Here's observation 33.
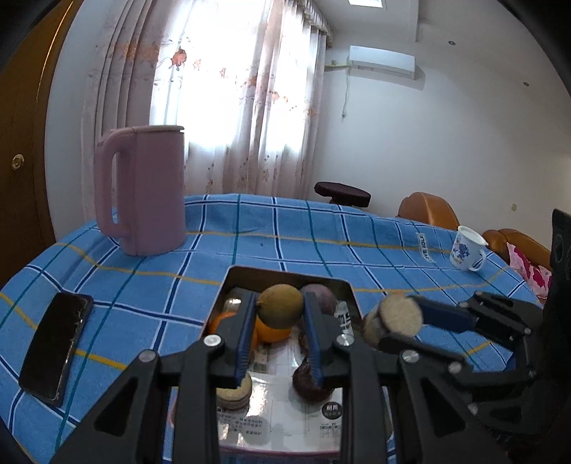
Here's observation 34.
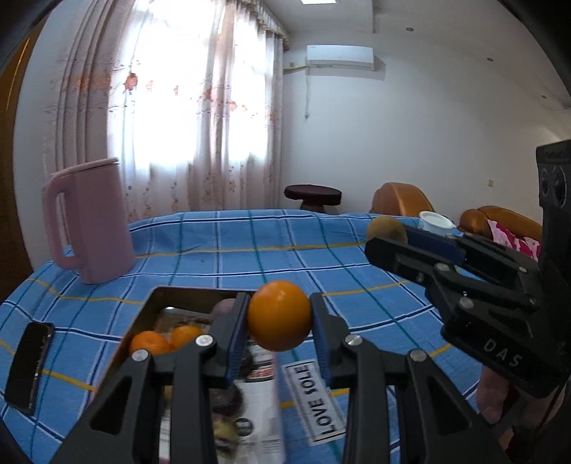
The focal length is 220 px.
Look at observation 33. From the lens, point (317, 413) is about 14.1 cm away.
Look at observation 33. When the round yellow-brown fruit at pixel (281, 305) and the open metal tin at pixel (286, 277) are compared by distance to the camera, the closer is the round yellow-brown fruit.
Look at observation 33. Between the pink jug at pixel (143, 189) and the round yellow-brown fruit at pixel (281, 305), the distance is 29.5 cm.
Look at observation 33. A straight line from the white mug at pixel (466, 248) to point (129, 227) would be 72.9 cm long.
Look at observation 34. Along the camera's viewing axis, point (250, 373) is 18.8 cm out.
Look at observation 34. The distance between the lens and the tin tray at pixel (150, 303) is 22.1 cm.
